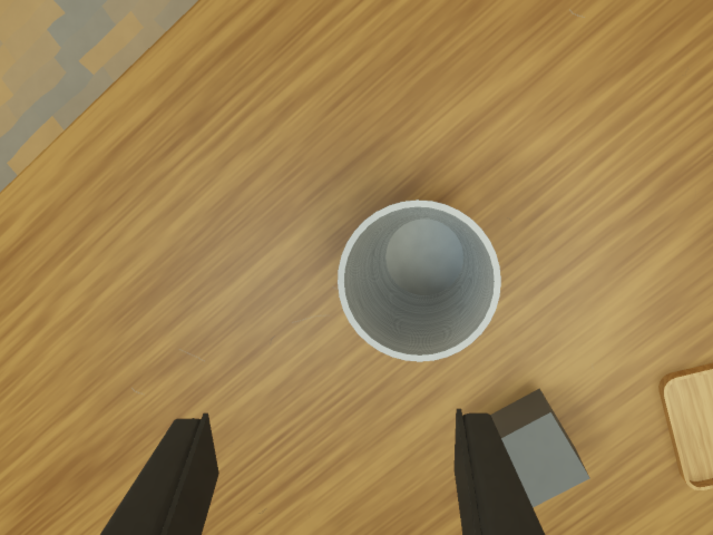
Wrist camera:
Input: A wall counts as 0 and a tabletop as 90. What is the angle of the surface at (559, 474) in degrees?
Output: 90°
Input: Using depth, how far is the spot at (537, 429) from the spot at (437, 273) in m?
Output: 0.11m
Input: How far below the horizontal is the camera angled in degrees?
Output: 80°
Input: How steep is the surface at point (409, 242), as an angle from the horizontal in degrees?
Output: 0°
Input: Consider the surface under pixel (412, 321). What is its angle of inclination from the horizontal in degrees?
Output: 84°
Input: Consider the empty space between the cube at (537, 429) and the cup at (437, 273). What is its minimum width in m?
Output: 0.08m
